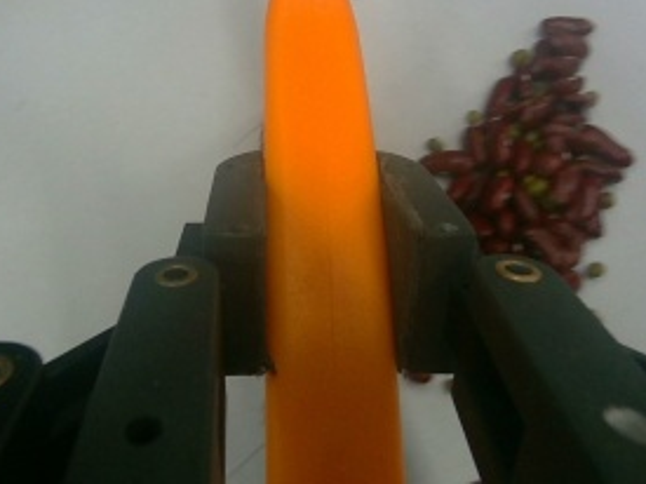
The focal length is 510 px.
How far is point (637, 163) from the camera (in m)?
0.153
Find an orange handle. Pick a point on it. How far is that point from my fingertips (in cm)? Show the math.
Where the fingertips would meet: at (318, 241), depth ≈ 11.2 cm
Orange handle: at (332, 409), depth ≈ 7.7 cm
Forward = object depth - fingertip depth = 7.7 - 11.2 = -3.5 cm
Right of the fingertips ≈ -0.1 cm
Down from the fingertips ≈ 2.3 cm
Distance = √(forward² + right² + down²) = √((-3.5)² + (-0.1)² + 2.3²) = 4.2 cm
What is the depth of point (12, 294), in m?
0.171
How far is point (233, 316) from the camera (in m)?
0.079
